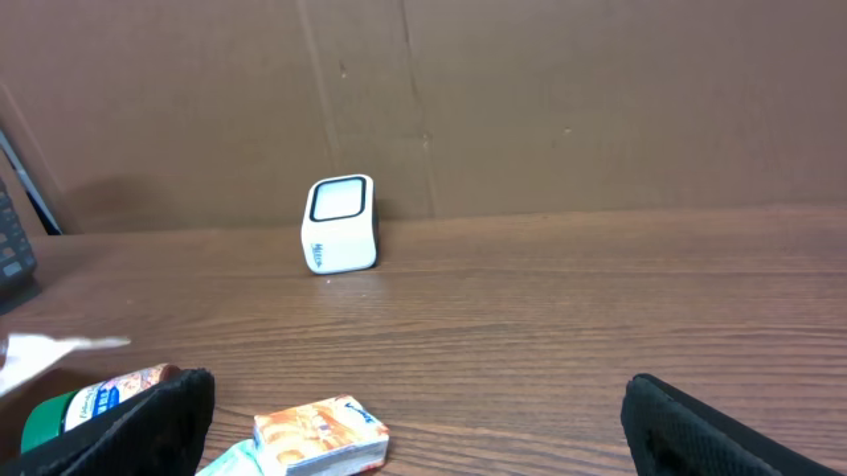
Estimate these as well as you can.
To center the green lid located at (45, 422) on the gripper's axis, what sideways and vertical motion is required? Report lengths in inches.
9.7 inches to the left and 6.1 inches down
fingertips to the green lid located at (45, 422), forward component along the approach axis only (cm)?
12.9 centimetres
